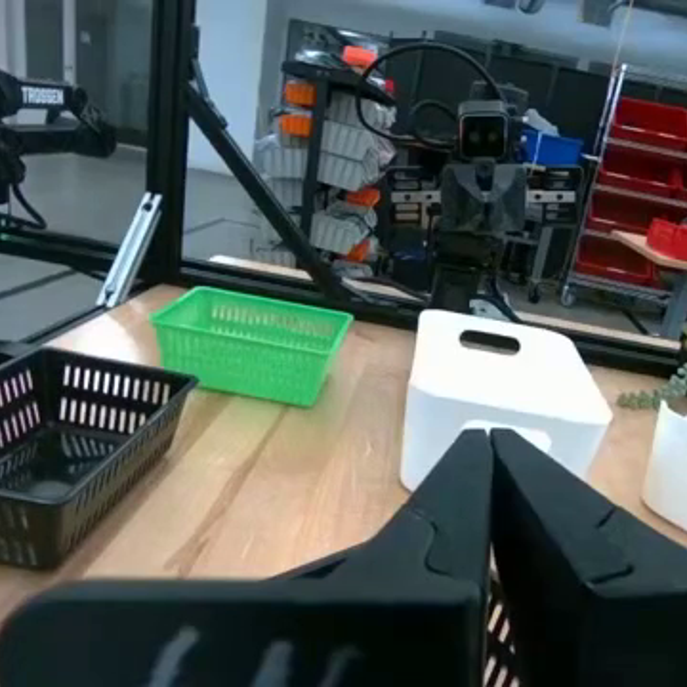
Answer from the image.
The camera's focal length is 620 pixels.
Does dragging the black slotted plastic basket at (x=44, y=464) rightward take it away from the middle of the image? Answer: No.
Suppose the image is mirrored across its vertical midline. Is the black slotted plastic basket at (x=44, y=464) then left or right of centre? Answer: Right.
